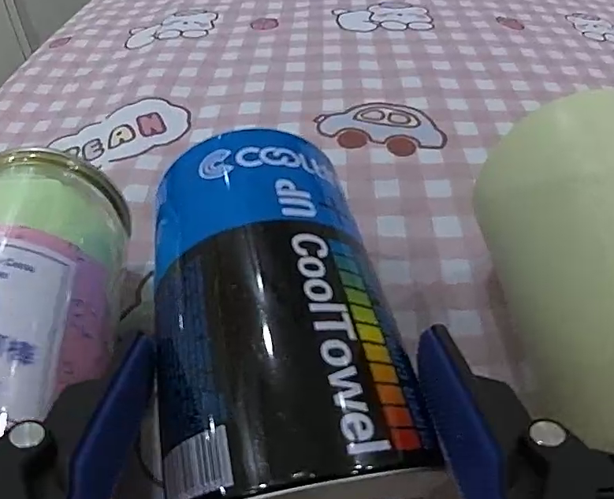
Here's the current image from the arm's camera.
nearest to cam (pixel 133,131|pixel 552,203) = pixel 552,203
pixel 287,145 or pixel 488,144 farther away = pixel 488,144
estimated depth of pixel 29,274 (cm) = 11.8
Euclidean pixel 29,274–pixel 281,416 (cm) = 8.2
camera range to pixel 281,416 (cm) = 8.6
